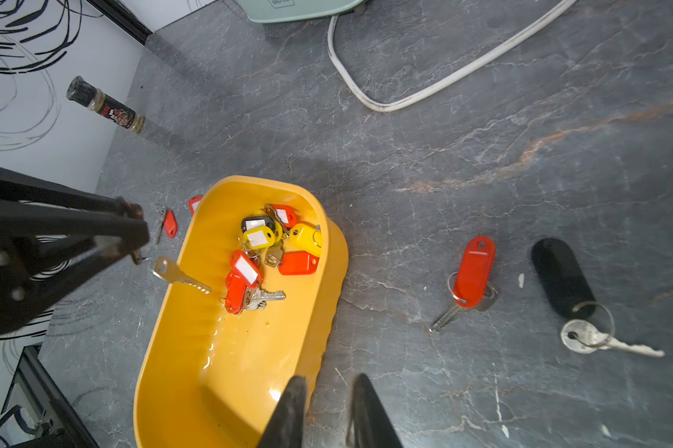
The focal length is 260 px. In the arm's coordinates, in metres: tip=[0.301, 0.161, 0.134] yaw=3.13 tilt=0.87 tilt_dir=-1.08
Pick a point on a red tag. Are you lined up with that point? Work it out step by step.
Red tag: at (477, 261)
Where the gripper would land, going straight down: (410, 343)
Offset right in the image: about 0.052 m
Offset up in the image: about 0.055 m
Image right, in the arm's axes = (cos(yaw), sin(yaw)) = (cos(3.13), sin(3.13)) = (-1.000, 0.012)
Image up, in the arm's axes = (-sin(yaw), cos(yaw)) = (-0.012, -1.000)
Move = offset right * image right + offset up * image up = 0.052 * (-1.000, 0.012) + 0.055 * (-0.012, -1.000) = (-0.053, -0.054) m
Goal = tip + move = (0.301, 0.161) + (-0.053, -0.054) = (0.248, 0.107) m
Length of the move = sqrt((-0.053)^2 + (-0.054)^2) = 0.076 m
Lined up (within 0.02 m)? 0.076 >= 0.02, so no
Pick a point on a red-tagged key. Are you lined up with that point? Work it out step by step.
Red-tagged key: at (243, 266)
Where the gripper would land, going straight down: (410, 343)
Offset right in the image: about -0.170 m
Offset up in the image: about 0.064 m
Image right, in the arm's axes = (cos(yaw), sin(yaw)) = (cos(3.13), sin(3.13)) = (-1.000, 0.012)
Image up, in the arm's axes = (-sin(yaw), cos(yaw)) = (-0.012, -1.000)
Move = offset right * image right + offset up * image up = -0.170 * (-1.000, 0.012) + 0.064 * (-0.012, -1.000) = (0.169, -0.066) m
Goal = tip + move = (0.301, 0.161) + (0.169, -0.066) = (0.470, 0.095) m
Length of the move = sqrt(0.169^2 + (-0.066)^2) = 0.181 m
Lined up (within 0.02 m)? 0.181 >= 0.02, so no
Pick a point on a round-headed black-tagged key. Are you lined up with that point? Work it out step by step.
Round-headed black-tagged key: at (568, 290)
Where the gripper would land, going straight down: (410, 343)
Offset right in the image: about 0.099 m
Offset up in the image: about 0.035 m
Image right, in the arm's axes = (cos(yaw), sin(yaw)) = (cos(3.13), sin(3.13)) = (-1.000, 0.012)
Image up, in the arm's axes = (-sin(yaw), cos(yaw)) = (-0.012, -1.000)
Move = offset right * image right + offset up * image up = 0.099 * (-1.000, 0.012) + 0.035 * (-0.012, -1.000) = (-0.099, -0.034) m
Goal = tip + move = (0.301, 0.161) + (-0.099, -0.034) = (0.202, 0.127) m
Length of the move = sqrt((-0.099)^2 + (-0.034)^2) = 0.105 m
Lined up (within 0.02 m)? 0.105 >= 0.02, so no
